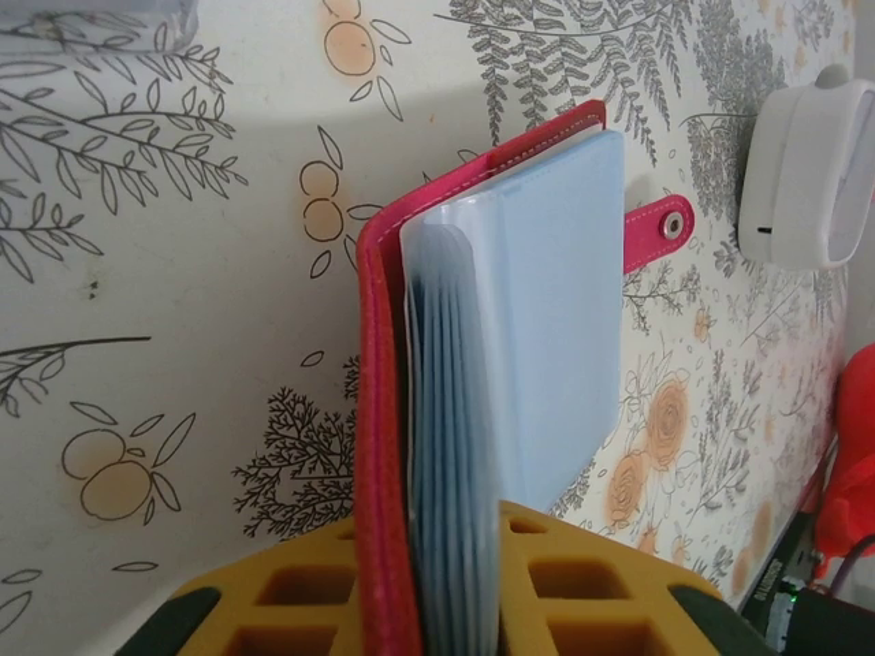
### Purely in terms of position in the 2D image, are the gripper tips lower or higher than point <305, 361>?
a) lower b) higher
a)

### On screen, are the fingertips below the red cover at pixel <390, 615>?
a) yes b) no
b)

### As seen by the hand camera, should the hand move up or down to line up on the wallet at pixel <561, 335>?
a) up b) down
a)

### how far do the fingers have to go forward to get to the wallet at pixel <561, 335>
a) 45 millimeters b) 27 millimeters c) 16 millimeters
a)

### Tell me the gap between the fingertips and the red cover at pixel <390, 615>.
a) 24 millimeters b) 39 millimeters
b)

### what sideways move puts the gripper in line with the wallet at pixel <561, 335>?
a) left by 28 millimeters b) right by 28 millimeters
b)

